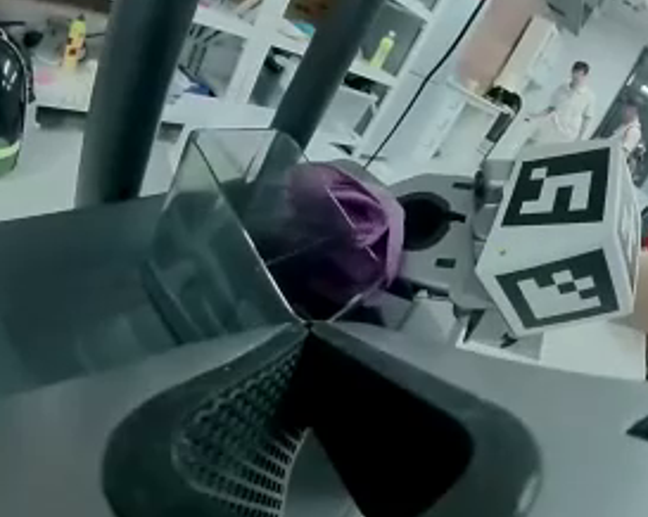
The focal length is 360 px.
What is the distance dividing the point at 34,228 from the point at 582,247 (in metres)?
0.277

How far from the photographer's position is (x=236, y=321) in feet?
0.525

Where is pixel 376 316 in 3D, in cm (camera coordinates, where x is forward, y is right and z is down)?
(29.3, 4.1, 4.7)

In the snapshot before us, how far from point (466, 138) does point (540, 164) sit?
3495 millimetres

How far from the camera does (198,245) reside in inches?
6.19

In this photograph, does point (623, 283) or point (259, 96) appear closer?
point (623, 283)

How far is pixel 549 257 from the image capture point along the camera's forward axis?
0.485 feet

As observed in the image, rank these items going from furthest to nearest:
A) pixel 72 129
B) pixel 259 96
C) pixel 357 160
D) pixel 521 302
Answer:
pixel 357 160 → pixel 259 96 → pixel 72 129 → pixel 521 302

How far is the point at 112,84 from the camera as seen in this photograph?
0.173m

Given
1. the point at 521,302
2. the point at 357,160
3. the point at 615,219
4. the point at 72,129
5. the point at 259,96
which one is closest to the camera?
the point at 615,219

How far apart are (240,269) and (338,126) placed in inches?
72.95

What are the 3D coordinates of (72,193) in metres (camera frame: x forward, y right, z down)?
(0.954, -0.779, -0.162)

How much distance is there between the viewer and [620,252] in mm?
135

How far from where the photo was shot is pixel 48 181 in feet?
3.045

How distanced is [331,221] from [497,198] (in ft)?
0.327

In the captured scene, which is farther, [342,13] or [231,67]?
[231,67]

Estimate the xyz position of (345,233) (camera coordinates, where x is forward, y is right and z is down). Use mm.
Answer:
(199, 12, -13)

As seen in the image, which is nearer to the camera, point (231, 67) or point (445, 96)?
point (231, 67)

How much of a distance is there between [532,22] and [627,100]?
1.707 meters

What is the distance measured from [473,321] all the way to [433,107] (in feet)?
8.155

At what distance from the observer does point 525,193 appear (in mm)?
176

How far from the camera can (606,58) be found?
354.4 cm

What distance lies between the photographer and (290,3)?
1.713m
